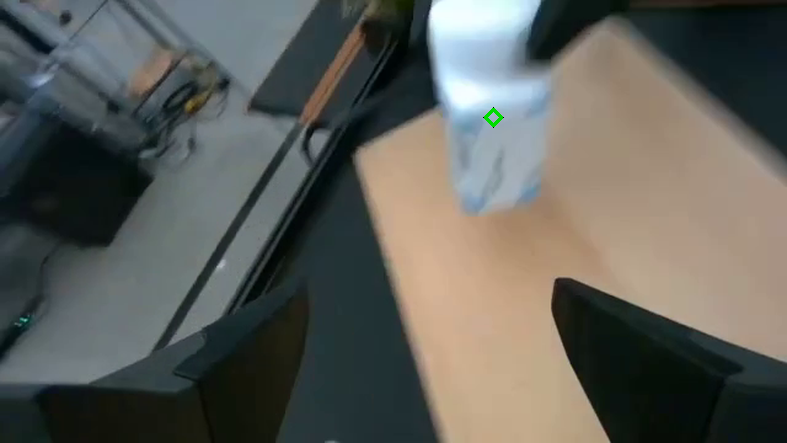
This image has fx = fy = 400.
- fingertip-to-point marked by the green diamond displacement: right 25 millimetres, then up 43 millimetres, then forward 54 millimetres
